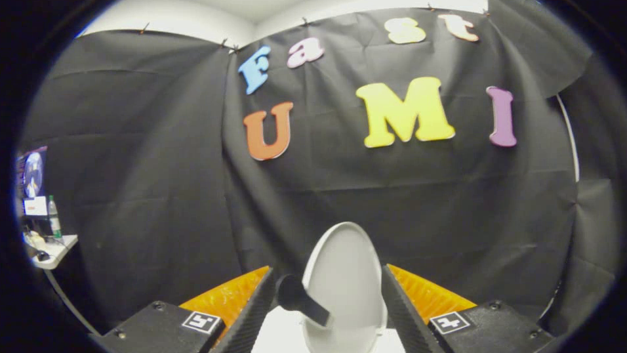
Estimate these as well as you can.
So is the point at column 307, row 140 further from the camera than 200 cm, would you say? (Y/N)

N.

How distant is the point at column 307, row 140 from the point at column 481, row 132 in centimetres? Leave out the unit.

84.2

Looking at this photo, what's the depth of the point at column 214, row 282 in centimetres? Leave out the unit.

113.9

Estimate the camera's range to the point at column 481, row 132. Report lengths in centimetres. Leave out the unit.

69.4

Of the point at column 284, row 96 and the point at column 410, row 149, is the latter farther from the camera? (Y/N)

N.

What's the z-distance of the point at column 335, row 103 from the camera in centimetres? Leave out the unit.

97.2

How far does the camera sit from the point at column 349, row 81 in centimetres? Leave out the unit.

92.2

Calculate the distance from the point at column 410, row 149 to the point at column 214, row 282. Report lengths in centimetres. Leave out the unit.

148.0

